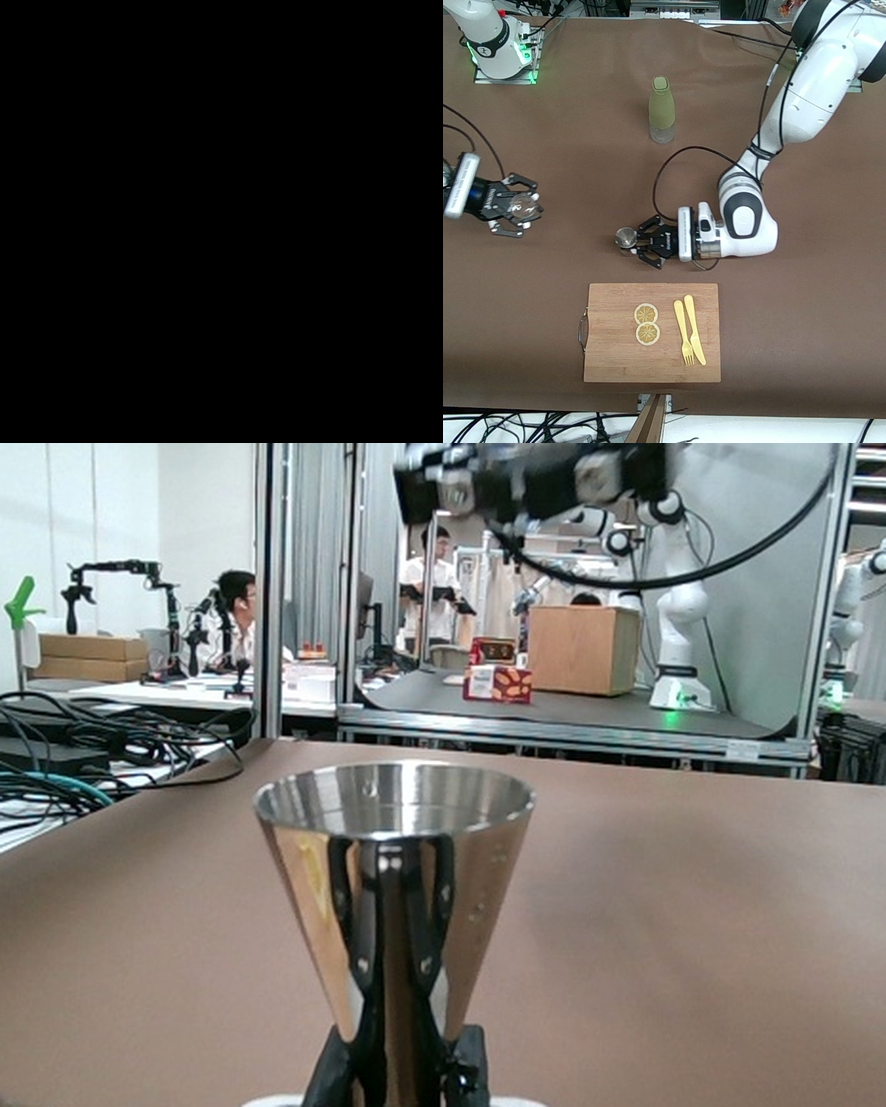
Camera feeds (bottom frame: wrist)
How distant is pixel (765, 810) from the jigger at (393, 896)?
0.98 meters
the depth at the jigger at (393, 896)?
0.11 meters
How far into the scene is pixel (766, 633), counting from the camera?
2.16 meters
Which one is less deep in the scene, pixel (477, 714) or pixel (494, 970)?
pixel (494, 970)
